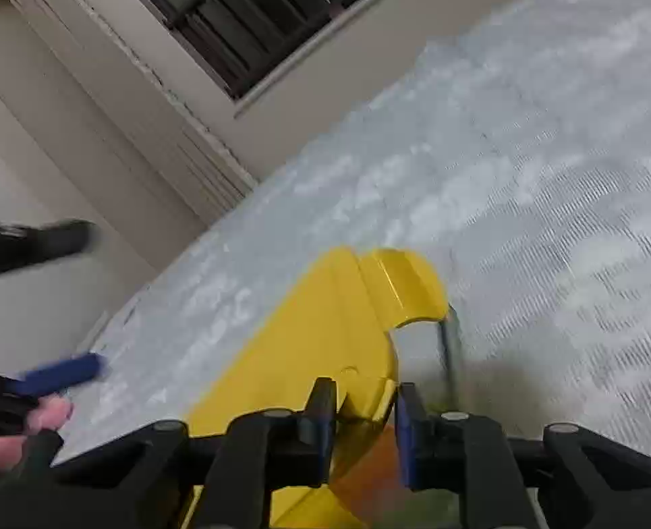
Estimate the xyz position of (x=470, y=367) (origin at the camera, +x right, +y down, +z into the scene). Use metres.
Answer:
(0.082, 0.058, 0.273)

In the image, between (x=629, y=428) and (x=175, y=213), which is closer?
(x=629, y=428)

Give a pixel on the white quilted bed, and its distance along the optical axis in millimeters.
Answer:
(632, 259), 236 millimeters

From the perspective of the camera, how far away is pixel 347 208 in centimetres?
67.2

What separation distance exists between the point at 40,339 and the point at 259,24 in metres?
1.63

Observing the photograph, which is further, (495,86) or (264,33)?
(264,33)

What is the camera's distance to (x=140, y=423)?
62.7cm

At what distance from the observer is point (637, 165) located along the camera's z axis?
0.943 feet

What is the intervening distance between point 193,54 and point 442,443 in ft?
7.89

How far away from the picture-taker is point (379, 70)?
2042mm

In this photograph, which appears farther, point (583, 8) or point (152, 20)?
point (152, 20)

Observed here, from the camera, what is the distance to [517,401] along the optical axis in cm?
22.9

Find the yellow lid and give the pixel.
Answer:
(335,333)

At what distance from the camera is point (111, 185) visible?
2108 mm

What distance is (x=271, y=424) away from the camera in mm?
92

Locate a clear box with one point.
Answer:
(430, 360)

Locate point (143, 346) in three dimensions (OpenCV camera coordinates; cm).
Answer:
(-37.5, 16.5, 97.5)

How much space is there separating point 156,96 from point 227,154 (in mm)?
453

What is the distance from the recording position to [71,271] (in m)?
1.72

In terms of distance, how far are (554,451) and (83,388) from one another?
1303mm
